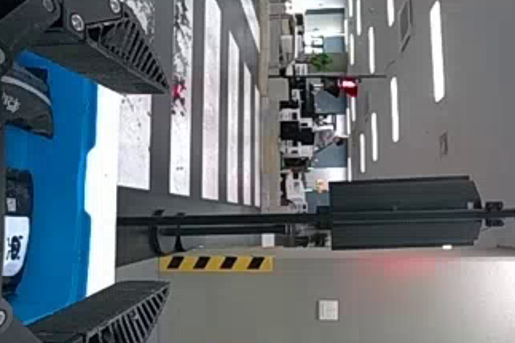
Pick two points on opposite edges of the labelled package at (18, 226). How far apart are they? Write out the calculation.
Physical span ≈ 13.3 cm
Endpoints: (17, 288), (20, 171)
Span in the image = sqrt((20 - 17)^2 + (288 - 171)^2) = 117 px
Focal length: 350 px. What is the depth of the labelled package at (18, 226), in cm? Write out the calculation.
Distance from the camera = focal length * physical span / span in the image = 350 * 13.3 / 117 = 39.8 cm
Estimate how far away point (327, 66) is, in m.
7.100
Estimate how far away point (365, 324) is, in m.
2.312
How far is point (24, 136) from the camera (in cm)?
40.7
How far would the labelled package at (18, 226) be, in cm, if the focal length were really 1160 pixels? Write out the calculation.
Distance from the camera = focal length * physical span / span in the image = 1160 * 13.3 / 117 = 131.9 cm
